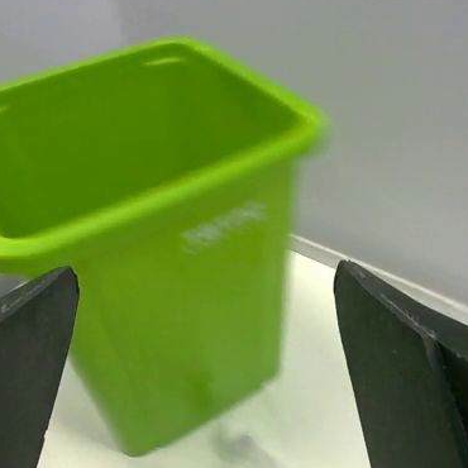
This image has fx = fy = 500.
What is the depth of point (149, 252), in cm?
38.4
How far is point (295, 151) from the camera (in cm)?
39.6
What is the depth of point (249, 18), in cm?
68.3
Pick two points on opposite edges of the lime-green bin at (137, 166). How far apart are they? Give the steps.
True size ≈ 42.7 cm
Edge pixels: (63, 66), (279, 360)
Apparent size = sqrt((279 - 63)^2 + (360 - 66)^2) = 365 px
